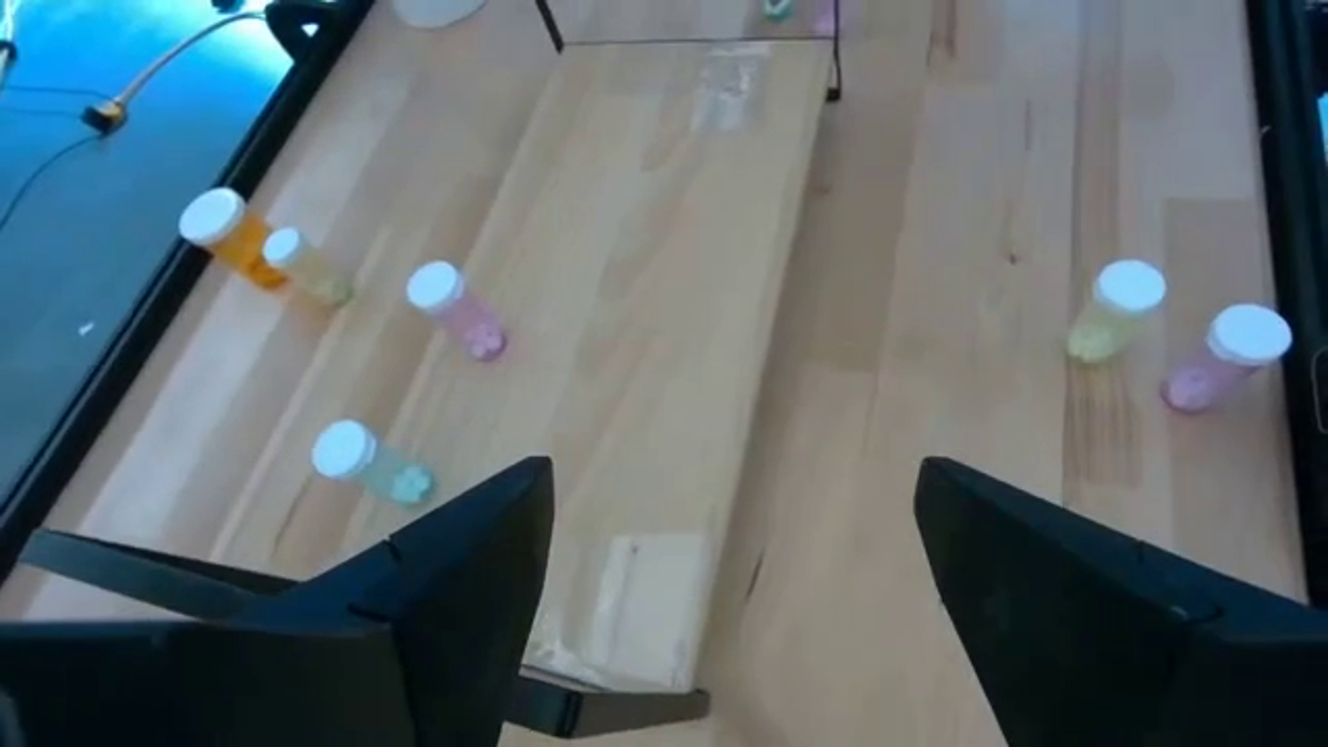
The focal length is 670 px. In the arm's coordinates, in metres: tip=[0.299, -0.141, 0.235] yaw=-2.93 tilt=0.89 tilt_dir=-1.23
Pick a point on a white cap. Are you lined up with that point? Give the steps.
White cap: pixel (1248, 330)
Going straight down, the gripper lands at: (773, 677)
Gap right in the image: about 0.211 m
Gap up in the image: about 0.120 m
Image right, in the arm's axes = (cos(yaw), sin(yaw)) = (cos(-2.93), sin(-2.93)) = (-0.978, -0.210)
Image up, in the arm's axes = (-sin(yaw), cos(yaw)) = (0.210, -0.978)
Move = gap right * image right + gap up * image up = 0.211 * (-0.978, -0.210) + 0.120 * (0.210, -0.978) = (-0.181, -0.162) m
Goal = tip + move = (0.299, -0.141) + (-0.181, -0.162) = (0.118, -0.303) m
Length of the move = sqrt((-0.181)^2 + (-0.162)^2) = 0.243 m
Lined up (within 0.02 m)? 0.243 >= 0.02, so no
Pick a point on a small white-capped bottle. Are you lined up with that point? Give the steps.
Small white-capped bottle: pixel (353, 459)
Going straight down, the gripper lands at: (773, 677)
Gap right in the image: about -0.175 m
Gap up in the image: about 0.080 m
Image right, in the arm's axes = (cos(yaw), sin(yaw)) = (cos(-2.93), sin(-2.93)) = (-0.978, -0.210)
Image up, in the arm's axes = (-sin(yaw), cos(yaw)) = (0.210, -0.978)
Move = gap right * image right + gap up * image up = -0.175 * (-0.978, -0.210) + 0.080 * (0.210, -0.978) = (0.188, -0.041) m
Goal = tip + move = (0.299, -0.141) + (0.188, -0.041) = (0.487, -0.182) m
Length of the move = sqrt(0.188^2 + (-0.041)^2) = 0.192 m
Lined up (within 0.02 m)? 0.192 >= 0.02, so no
